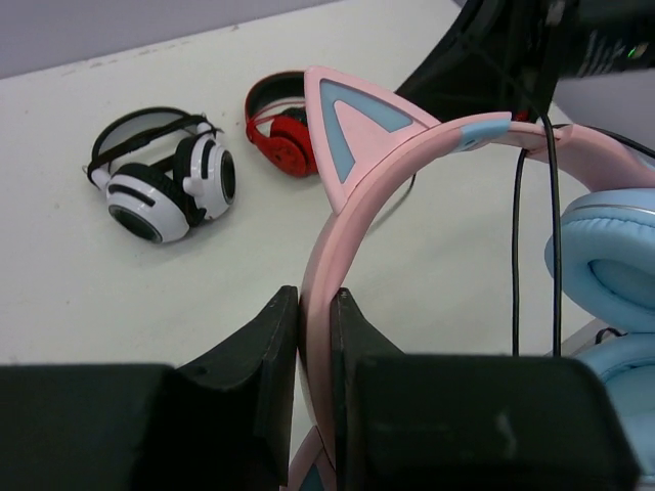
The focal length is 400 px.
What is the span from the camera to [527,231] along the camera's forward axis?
57.2 centimetres

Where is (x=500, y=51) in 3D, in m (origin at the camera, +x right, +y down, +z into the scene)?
(0.097, -0.113, 0.225)

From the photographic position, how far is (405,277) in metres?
0.512

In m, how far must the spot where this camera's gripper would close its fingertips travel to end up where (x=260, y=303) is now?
0.334

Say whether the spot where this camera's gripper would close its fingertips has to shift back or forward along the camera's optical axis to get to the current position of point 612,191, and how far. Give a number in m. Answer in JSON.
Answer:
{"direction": "forward", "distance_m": 0.027}

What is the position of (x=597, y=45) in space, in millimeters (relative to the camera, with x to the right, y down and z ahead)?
(145, -111, 214)

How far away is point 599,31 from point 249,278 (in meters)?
0.394

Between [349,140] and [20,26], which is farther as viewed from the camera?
[20,26]

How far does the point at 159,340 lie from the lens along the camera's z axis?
0.438 metres

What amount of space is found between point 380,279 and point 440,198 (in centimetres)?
16.2

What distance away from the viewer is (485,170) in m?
0.611

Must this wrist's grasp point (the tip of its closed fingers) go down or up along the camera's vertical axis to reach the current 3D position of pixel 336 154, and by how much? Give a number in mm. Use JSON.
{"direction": "up", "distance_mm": 49}

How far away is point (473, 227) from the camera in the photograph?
22.09 inches

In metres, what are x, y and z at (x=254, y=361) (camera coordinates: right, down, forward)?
(-0.015, 0.022, 0.080)

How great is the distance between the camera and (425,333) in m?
0.483

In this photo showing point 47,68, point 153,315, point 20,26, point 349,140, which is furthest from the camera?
point 47,68

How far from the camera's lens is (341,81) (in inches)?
5.41

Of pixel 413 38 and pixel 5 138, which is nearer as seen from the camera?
pixel 5 138

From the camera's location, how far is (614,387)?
0.185 metres

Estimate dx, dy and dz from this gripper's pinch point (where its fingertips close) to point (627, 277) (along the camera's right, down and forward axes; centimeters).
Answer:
(13.9, -0.4, 2.7)

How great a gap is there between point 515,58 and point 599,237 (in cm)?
11.6

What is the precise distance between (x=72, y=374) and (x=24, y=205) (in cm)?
57.4

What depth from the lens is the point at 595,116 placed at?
0.691 m

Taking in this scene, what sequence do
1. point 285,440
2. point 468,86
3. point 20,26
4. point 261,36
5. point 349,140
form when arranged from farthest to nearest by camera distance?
point 261,36
point 20,26
point 468,86
point 349,140
point 285,440

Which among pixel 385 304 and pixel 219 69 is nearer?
pixel 385 304

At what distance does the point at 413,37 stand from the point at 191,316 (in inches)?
24.54

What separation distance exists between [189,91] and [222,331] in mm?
373
